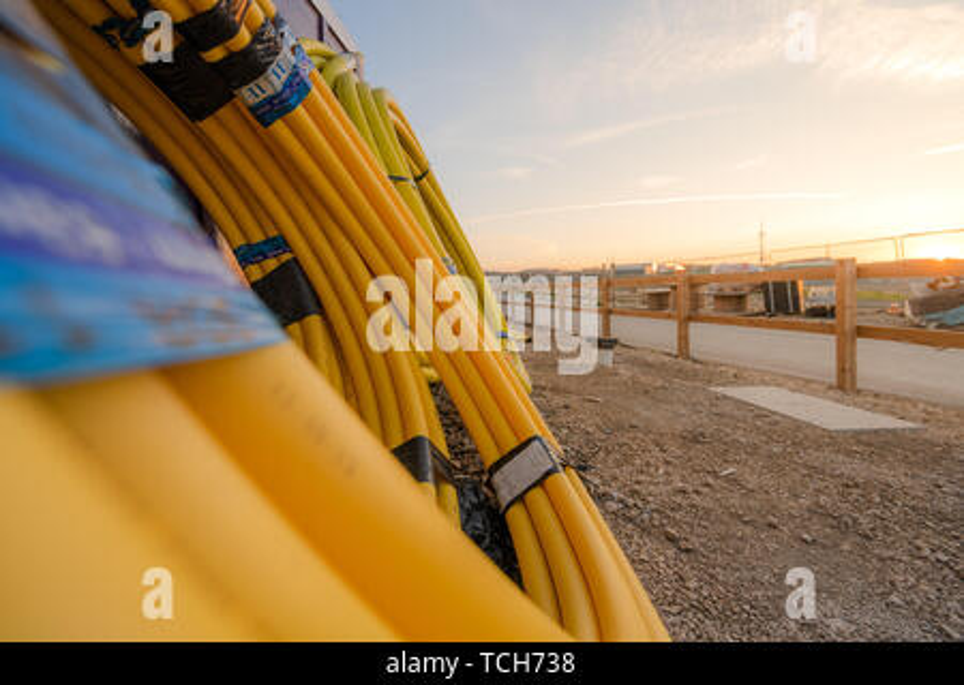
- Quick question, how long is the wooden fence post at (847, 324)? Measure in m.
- Estimated 1.15 metres.
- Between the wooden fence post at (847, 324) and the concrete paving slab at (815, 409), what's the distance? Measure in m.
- It comes to 1.31 metres.
